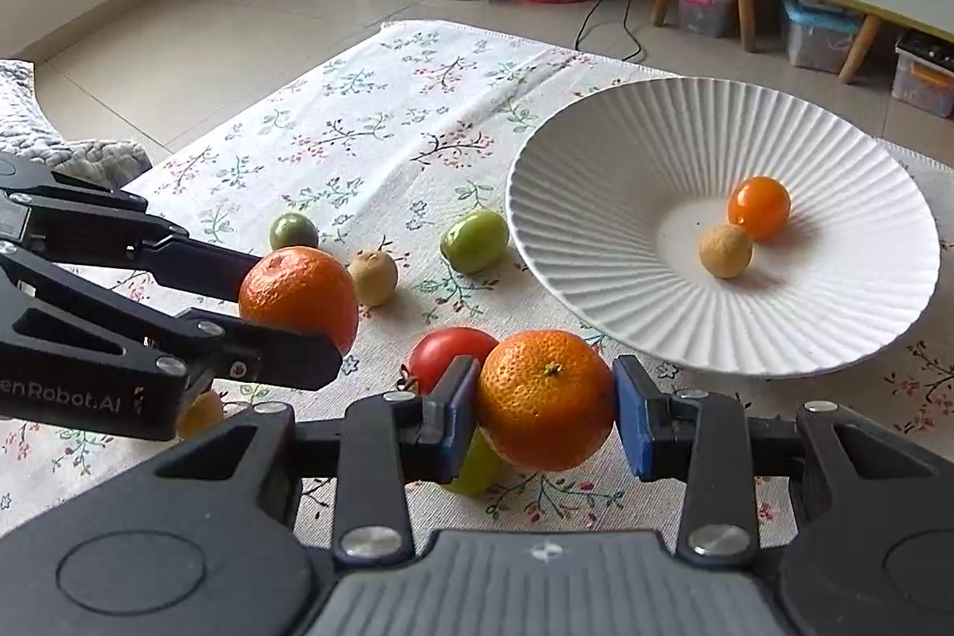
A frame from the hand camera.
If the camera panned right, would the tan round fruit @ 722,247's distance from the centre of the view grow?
no
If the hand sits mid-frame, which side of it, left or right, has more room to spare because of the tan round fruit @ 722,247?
left
